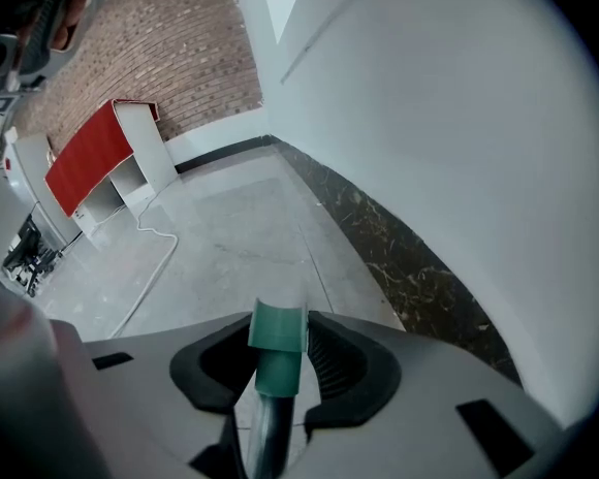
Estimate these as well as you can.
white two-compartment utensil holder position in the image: not visible
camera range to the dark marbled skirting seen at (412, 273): 0.120 meters
